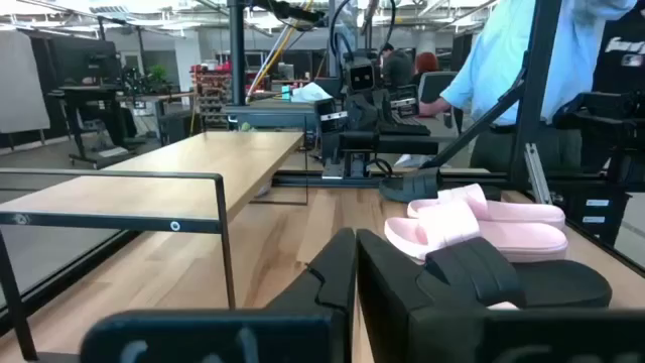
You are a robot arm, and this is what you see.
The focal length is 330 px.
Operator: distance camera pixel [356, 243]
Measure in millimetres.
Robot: Pixel [356, 243] sits about 92 mm away.
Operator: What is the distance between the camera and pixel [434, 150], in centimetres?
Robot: About 75.3 cm from the camera.
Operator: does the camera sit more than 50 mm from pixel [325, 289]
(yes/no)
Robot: yes
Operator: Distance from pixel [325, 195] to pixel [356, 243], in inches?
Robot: Straight line: 24.0 in.
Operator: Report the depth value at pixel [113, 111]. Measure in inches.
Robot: 135.8 in from the camera.
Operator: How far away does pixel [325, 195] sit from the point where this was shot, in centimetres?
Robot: 70.2 cm from the camera.
